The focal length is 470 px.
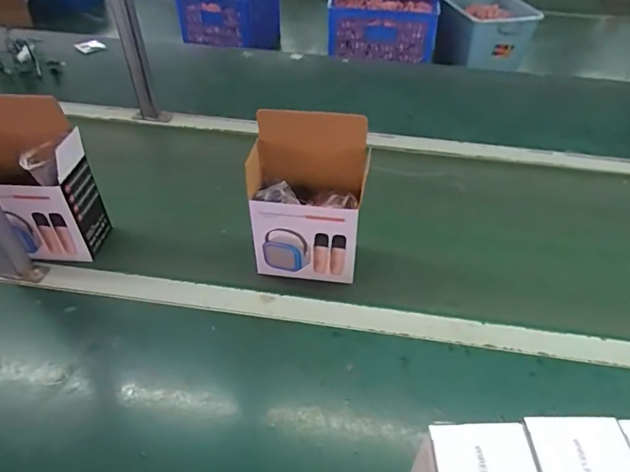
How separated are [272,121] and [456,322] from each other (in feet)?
1.181

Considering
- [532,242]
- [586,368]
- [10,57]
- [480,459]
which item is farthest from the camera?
[10,57]

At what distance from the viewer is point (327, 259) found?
0.654 meters

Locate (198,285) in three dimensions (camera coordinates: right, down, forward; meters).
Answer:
(-0.168, 0.072, 0.680)

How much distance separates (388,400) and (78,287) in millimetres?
464

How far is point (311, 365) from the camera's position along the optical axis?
0.588 metres

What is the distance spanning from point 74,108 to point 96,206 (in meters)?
0.464

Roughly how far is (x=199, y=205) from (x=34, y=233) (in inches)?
10.58

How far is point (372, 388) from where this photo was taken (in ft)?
1.850

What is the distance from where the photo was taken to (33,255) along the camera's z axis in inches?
28.20

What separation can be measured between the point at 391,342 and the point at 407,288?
93mm

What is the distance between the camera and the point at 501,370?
570 millimetres

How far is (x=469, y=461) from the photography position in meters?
0.362

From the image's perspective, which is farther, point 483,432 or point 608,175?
point 608,175

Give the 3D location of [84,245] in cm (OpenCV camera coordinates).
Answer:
(-34.3, 1.4, 70.6)

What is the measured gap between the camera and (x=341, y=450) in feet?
1.732

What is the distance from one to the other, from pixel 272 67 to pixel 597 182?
36.48 inches

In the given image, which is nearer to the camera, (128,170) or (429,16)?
(128,170)

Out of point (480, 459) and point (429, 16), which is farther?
point (429, 16)

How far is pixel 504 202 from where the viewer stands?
80.2 centimetres

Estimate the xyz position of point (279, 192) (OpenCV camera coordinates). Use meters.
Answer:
(-0.045, -0.056, 0.603)

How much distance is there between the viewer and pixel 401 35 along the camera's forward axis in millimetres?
2677

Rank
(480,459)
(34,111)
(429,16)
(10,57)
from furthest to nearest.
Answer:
(429,16) → (10,57) → (34,111) → (480,459)
